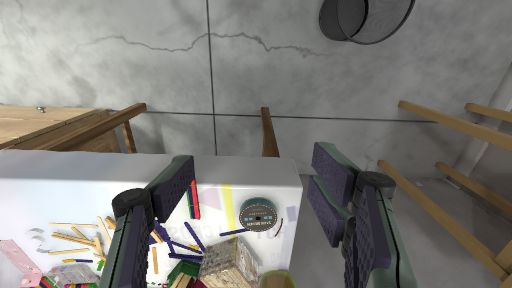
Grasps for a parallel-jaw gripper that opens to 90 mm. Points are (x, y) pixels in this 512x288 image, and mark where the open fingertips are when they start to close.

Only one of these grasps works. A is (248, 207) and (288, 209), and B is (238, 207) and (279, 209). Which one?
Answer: B

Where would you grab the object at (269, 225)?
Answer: [[238, 213], [278, 212]]

